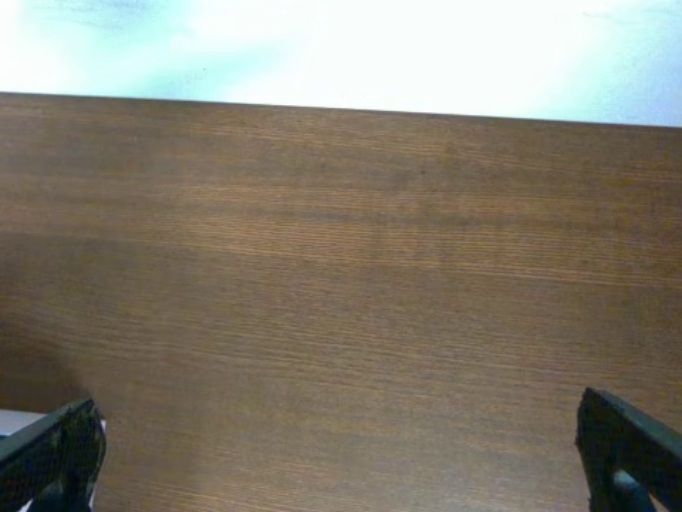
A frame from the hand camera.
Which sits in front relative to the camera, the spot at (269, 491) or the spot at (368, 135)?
The spot at (269, 491) is closest.
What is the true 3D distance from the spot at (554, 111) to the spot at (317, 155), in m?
Looks like 0.217 m.
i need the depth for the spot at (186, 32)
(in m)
The spot at (186, 32) sits about 0.357 m away.
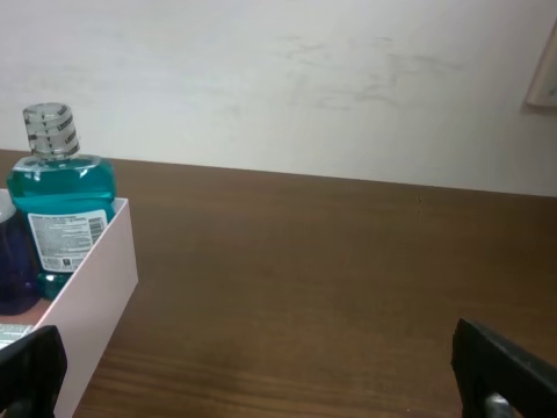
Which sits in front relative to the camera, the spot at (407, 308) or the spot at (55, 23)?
The spot at (407, 308) is closest.
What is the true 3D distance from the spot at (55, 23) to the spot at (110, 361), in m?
Looks like 0.508 m.
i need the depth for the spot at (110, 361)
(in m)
The spot at (110, 361) sits about 0.282 m away.
